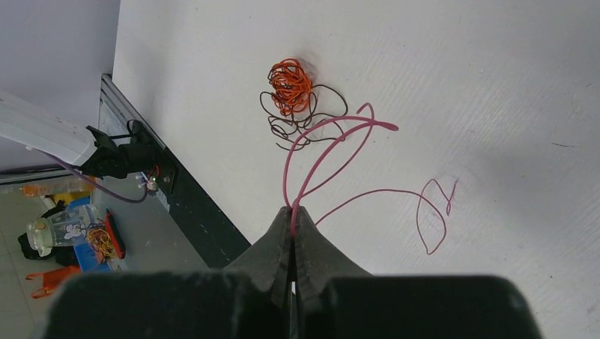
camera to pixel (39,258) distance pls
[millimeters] That's 2516 millimeters.
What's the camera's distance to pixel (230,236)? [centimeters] Pixel (230,236) sits about 55.7 centimeters away.
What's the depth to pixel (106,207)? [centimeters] About 94.8 centimeters.
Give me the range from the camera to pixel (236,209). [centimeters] About 53.5 centimeters.
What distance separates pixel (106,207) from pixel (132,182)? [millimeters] Approximately 254 millimeters.
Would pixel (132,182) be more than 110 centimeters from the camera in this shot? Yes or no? no
